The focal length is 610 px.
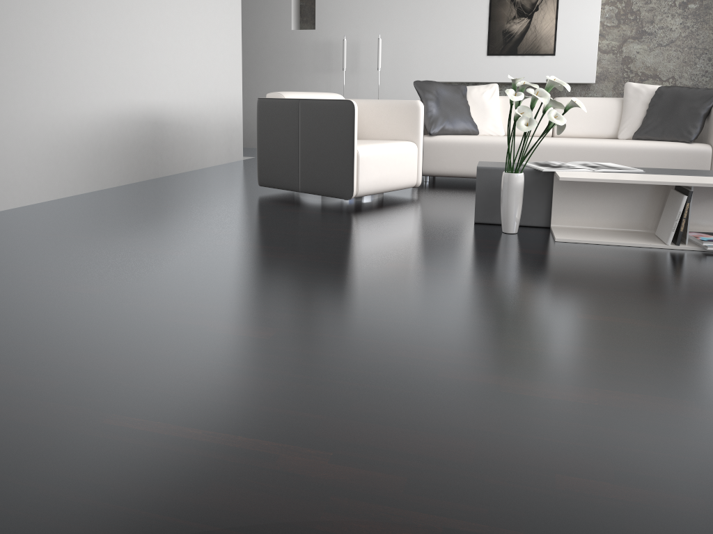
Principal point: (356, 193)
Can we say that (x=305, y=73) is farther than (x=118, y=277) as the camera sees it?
Yes

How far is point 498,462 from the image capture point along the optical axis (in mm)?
1152

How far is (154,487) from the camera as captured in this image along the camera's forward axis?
41.8 inches

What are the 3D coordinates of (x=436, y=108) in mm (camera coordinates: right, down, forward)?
(641, -688, 4931)

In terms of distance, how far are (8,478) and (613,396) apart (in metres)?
1.25

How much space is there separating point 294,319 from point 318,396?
0.50 meters

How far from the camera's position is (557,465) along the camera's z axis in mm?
1148

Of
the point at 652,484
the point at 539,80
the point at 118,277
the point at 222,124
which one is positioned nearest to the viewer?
the point at 652,484

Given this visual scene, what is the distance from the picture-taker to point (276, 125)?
13.4 ft

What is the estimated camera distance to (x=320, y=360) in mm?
1585

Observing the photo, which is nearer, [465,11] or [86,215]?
[86,215]

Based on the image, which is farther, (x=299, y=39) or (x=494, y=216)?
(x=299, y=39)

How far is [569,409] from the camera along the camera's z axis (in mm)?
1358

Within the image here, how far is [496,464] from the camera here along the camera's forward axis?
115 centimetres

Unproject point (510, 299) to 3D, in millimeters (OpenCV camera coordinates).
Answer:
(528, 362, 2097)

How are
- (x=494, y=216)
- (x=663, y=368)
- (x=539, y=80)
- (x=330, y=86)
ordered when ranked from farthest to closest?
(x=330, y=86) > (x=539, y=80) > (x=494, y=216) > (x=663, y=368)

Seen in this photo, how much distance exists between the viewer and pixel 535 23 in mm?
6818

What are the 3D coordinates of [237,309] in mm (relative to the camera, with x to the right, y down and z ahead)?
(-378, 370, 1951)

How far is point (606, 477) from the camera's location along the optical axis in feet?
3.65

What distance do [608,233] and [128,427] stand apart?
8.36 feet

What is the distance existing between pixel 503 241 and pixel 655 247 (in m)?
0.69

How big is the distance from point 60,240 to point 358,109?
2348mm

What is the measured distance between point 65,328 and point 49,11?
270cm
